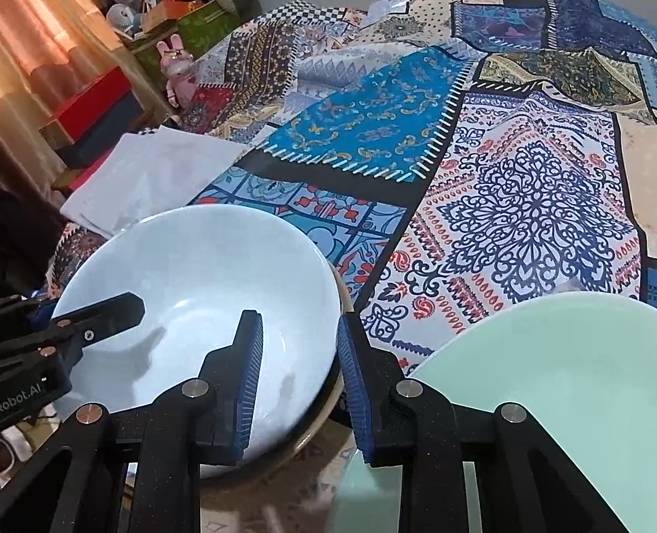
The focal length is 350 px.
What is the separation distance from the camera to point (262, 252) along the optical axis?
159mm

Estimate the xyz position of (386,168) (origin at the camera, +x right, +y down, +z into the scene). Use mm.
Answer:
(50, -82, 283)

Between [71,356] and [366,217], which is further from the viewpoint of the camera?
[366,217]

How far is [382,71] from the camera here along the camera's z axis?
36.7 cm

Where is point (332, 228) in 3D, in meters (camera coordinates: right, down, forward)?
(0.003, -0.028, 0.255)

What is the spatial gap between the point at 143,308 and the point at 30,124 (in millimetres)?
1536

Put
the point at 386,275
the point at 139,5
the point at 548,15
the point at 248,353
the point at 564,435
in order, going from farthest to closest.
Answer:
the point at 139,5 > the point at 548,15 > the point at 386,275 > the point at 564,435 > the point at 248,353

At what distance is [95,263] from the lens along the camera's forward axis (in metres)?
0.155

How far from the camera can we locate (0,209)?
80.1 centimetres

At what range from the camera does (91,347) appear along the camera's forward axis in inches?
5.71

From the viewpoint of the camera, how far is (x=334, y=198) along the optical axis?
276mm

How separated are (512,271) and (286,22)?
33.83 inches

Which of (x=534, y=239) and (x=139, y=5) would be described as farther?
(x=139, y=5)

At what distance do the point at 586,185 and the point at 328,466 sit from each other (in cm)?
24.5

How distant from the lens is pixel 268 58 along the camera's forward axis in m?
0.755

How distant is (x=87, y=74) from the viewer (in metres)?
1.139

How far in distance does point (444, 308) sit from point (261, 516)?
0.145 metres

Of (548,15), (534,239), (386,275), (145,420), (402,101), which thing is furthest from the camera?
(548,15)

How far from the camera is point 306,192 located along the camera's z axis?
0.935ft

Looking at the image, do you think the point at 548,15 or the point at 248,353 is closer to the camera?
the point at 248,353

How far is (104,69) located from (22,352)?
1.711 meters

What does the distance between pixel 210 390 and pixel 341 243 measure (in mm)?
179

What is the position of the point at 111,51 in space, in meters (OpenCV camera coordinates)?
(-0.974, -0.973, 1.136)
